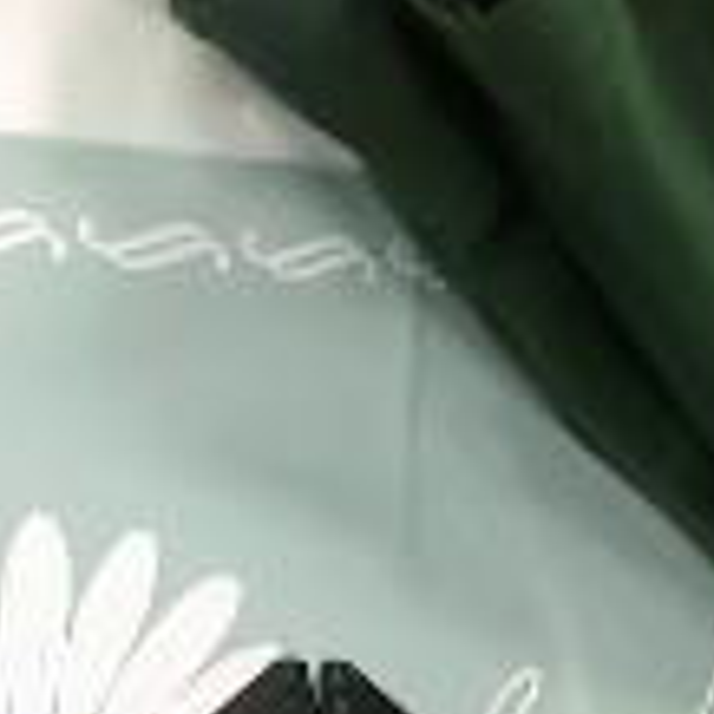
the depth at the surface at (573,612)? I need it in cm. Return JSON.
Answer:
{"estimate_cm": 36.5}
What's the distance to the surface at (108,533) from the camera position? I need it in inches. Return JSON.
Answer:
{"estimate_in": 12.0}
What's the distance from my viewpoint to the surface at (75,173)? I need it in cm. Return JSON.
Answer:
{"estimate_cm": 30.1}
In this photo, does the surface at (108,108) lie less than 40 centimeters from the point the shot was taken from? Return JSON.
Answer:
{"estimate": true}
